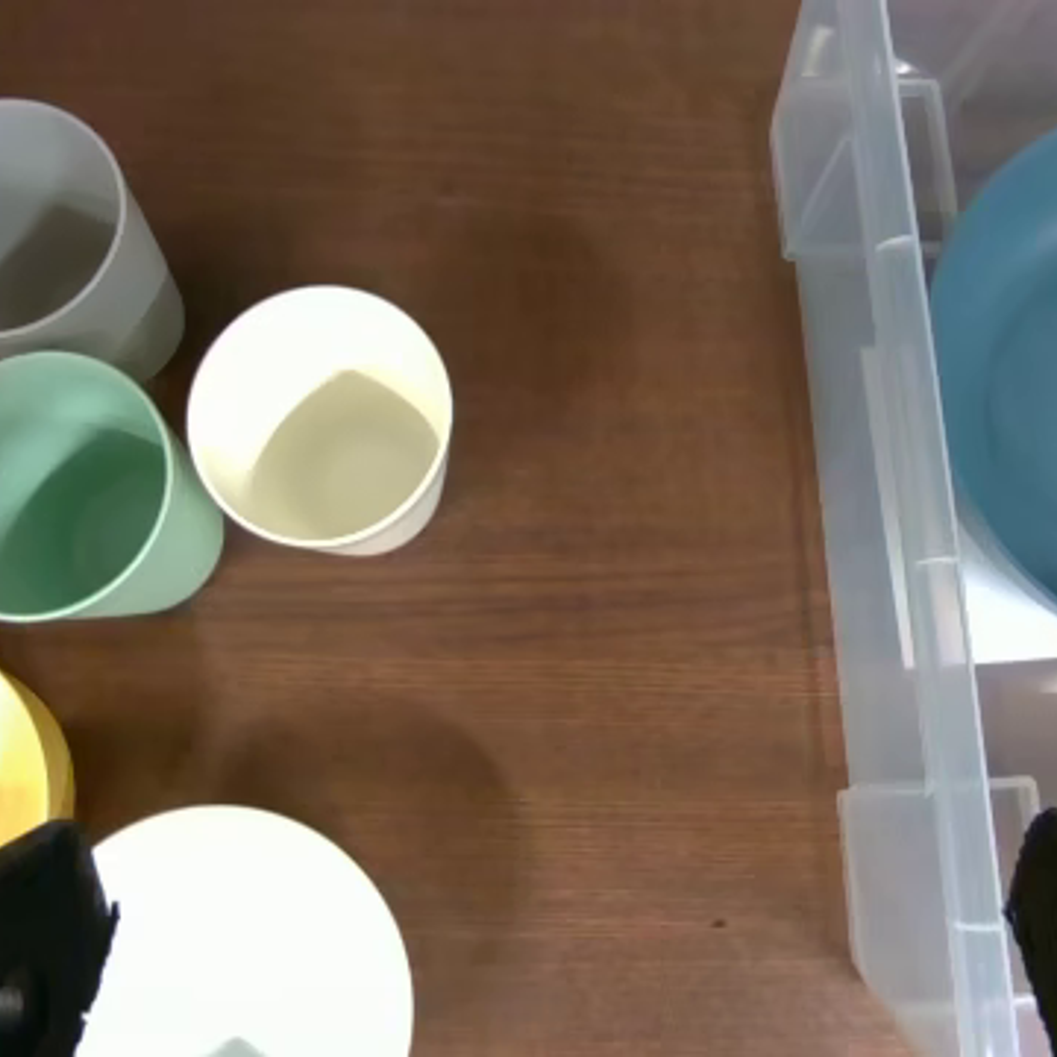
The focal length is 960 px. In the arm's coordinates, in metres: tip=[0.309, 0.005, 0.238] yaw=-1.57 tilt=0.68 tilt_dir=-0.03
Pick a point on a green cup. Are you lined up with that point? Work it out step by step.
Green cup: pixel (60, 515)
Where the gripper would land if lowered straight down: (546, 780)
Error right in the picture ≈ -0.173 m
Error up in the picture ≈ 0.088 m
Picture right, in the arm's axes = (cos(yaw), sin(yaw)) = (cos(-1.57), sin(-1.57)) = (0.001, -1.000)
Picture up, in the arm's axes = (-sin(yaw), cos(yaw)) = (1.000, 0.001)
Move = error right × picture right + error up × picture up = -0.173 × (0.001, -1.000) + 0.088 × (1.000, 0.001) = (0.088, 0.173) m
Target = tip + move = (0.309, 0.005) + (0.088, 0.173) = (0.397, 0.178) m
Distance to move = √(0.088² + 0.173²) = 0.194 m
Lined up (within 0.02 m)? 0.194 ≥ 0.02, so no
